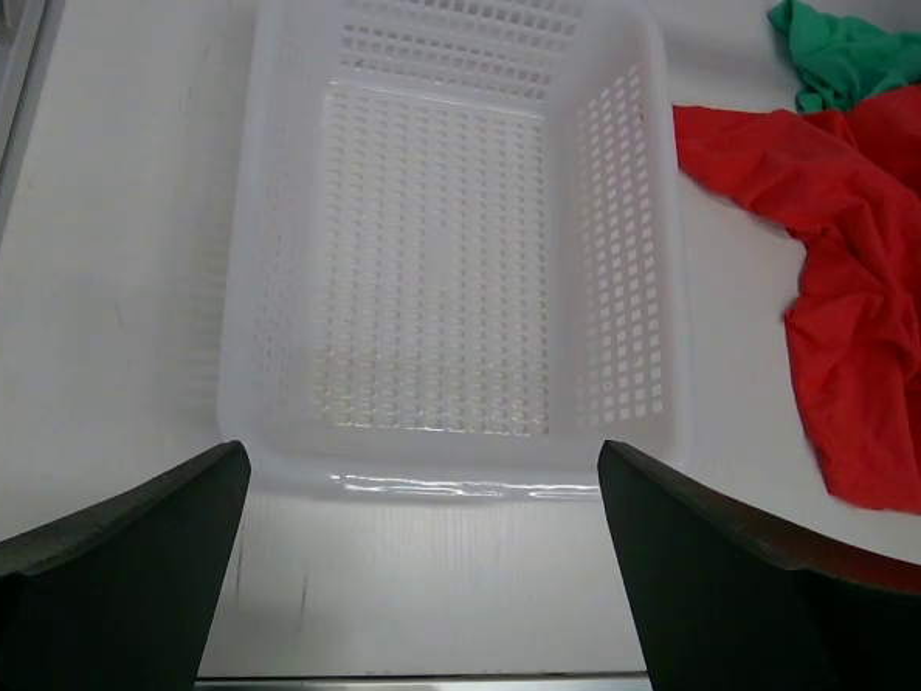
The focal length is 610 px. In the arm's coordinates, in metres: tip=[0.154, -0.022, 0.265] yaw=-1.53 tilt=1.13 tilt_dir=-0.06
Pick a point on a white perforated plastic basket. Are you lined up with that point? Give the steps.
White perforated plastic basket: at (453, 309)
Where the gripper would land, going straight down: (363, 488)
Offset right in the picture ≈ 0.072 m
Offset up in the picture ≈ 0.134 m
Picture right, in the arm's axes = (cos(yaw), sin(yaw)) = (cos(-1.53), sin(-1.53)) = (0.041, -0.999)
Picture up, in the arm's axes = (-sin(yaw), cos(yaw)) = (0.999, 0.041)
Move = offset right × picture right + offset up × picture up = 0.072 × (0.041, -0.999) + 0.134 × (0.999, 0.041) = (0.137, -0.066) m
Target = tip + move = (0.154, -0.022) + (0.137, -0.066) = (0.291, -0.088) m
Length of the move = √(0.137² + (-0.066)²) = 0.152 m
Lined up (within 0.02 m)? 0.152 ≥ 0.02, so no
